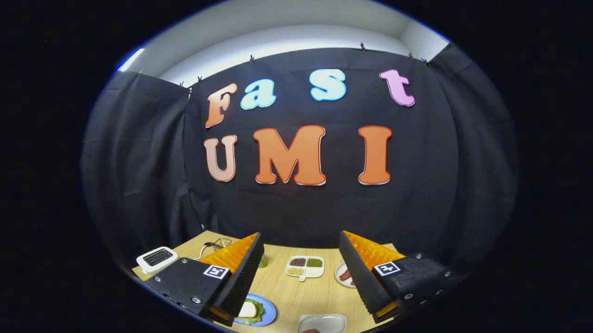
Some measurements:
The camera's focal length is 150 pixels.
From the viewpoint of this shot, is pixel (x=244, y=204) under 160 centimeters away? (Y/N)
Y
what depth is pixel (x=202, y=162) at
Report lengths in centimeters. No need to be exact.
~91 centimeters
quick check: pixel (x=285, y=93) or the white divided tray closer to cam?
the white divided tray
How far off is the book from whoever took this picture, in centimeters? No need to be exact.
book not found
